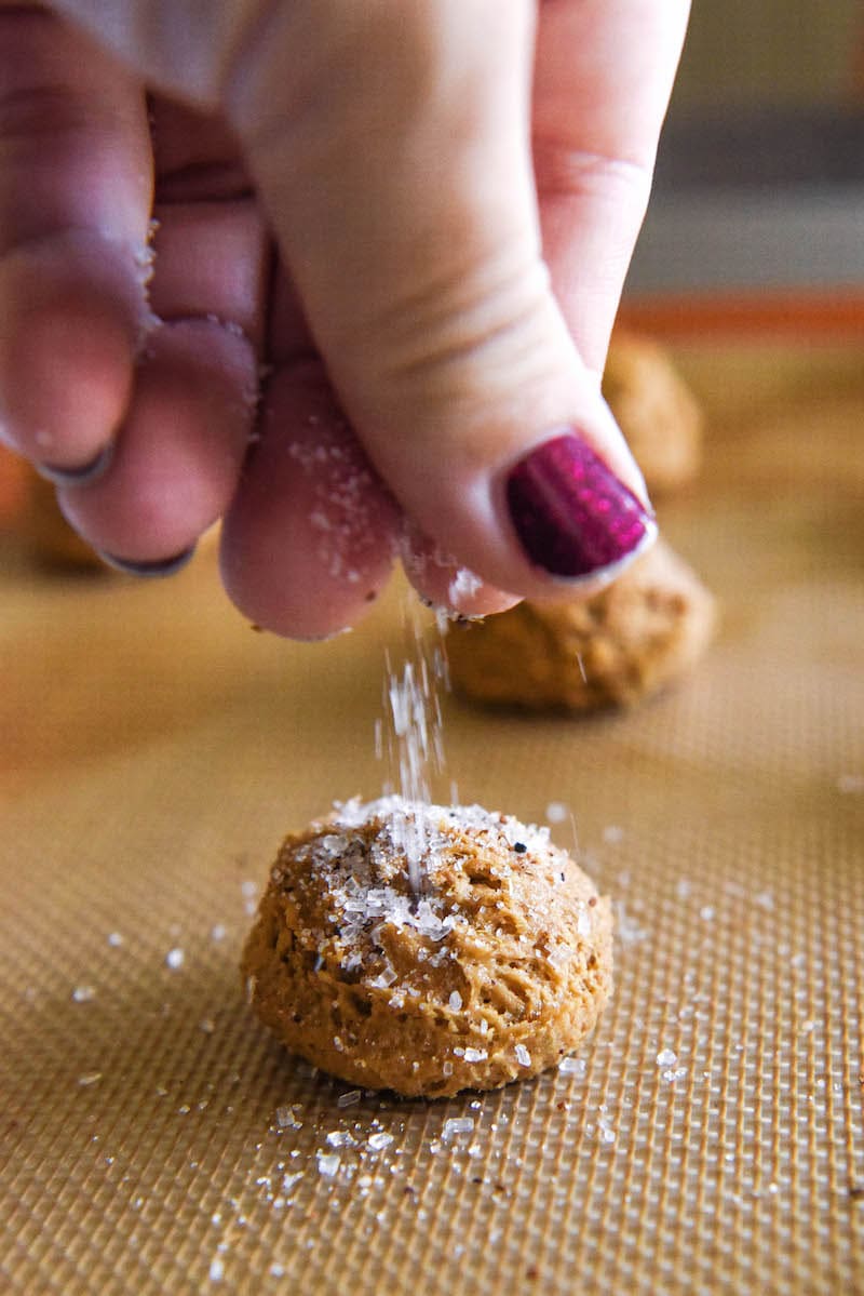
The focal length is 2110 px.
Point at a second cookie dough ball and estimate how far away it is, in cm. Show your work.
Location: (590, 642)
Opposite edges: (453, 681), (714, 605)
Apparent span = sqrt((714 - 453)^2 + (681 - 605)^2) = 272 px
Actual span: about 3.5 cm
Distance from the camera = focal length * actual span / apparent span = 2110 * 3.5 / 272 = 27.2 cm
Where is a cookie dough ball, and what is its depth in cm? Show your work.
Location: (429, 948)
Opposite edges: (251, 937), (610, 961)
Apparent span = sqrt((610 - 251)^2 + (961 - 937)^2) = 360 px
Actual span: about 3.4 cm
Distance from the camera = focal length * actual span / apparent span = 2110 * 3.4 / 360 = 19.9 cm
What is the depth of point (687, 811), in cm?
24.9
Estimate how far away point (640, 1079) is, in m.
0.197
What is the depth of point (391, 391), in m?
0.151
